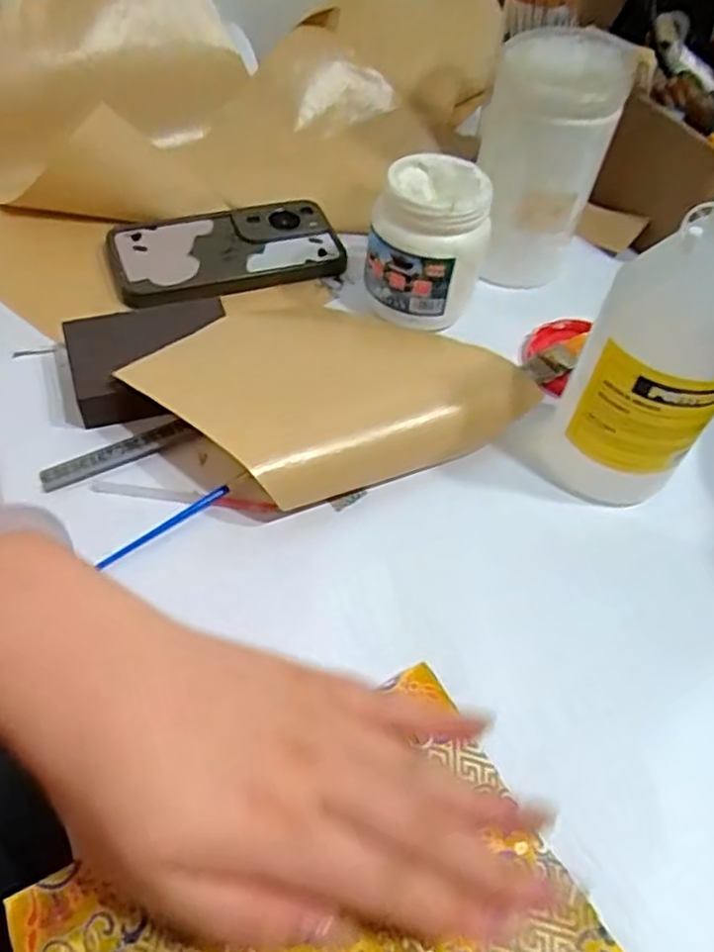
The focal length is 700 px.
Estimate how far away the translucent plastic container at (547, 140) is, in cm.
49.7
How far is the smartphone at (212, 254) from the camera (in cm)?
51.1
